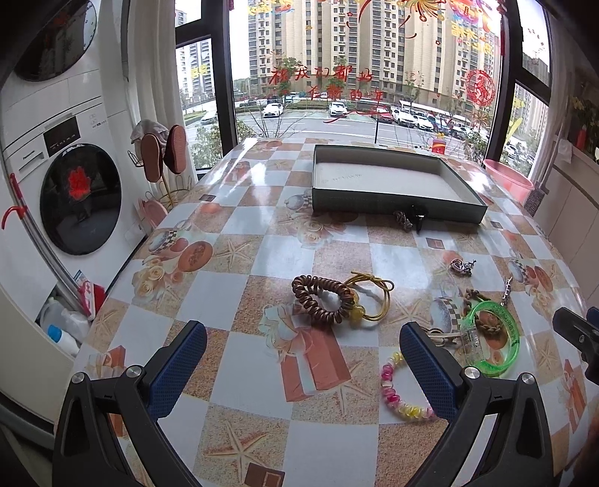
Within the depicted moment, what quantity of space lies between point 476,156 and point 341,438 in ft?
5.686

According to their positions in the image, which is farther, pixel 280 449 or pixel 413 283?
pixel 413 283

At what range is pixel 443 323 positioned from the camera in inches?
7.31

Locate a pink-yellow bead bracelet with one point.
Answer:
(400, 394)

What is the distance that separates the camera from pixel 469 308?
0.613ft

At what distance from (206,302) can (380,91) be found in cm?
134.5

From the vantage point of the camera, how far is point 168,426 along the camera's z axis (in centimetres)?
11.9

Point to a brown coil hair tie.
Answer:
(322, 299)

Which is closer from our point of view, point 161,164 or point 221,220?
point 221,220

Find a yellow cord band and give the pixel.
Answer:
[374,296]

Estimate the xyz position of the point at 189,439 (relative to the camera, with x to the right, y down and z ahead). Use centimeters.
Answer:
(-8.3, 13.5, 11.5)

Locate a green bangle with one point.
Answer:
[493,336]

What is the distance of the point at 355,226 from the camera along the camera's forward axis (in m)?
0.293

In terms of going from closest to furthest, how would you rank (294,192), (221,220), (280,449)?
1. (280,449)
2. (221,220)
3. (294,192)

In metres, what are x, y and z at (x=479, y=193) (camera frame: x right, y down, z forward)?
(0.390, -0.139, 0.383)

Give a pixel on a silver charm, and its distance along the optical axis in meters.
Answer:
(462,266), 0.230 meters

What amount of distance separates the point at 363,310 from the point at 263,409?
0.115 meters

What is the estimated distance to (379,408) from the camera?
5.37 inches

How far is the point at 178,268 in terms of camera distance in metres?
0.242

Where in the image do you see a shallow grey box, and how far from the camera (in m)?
(392, 204), 0.297 m

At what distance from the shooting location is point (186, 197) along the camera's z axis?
1.183 feet

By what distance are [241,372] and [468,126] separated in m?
1.669

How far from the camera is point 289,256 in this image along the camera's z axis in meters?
0.255
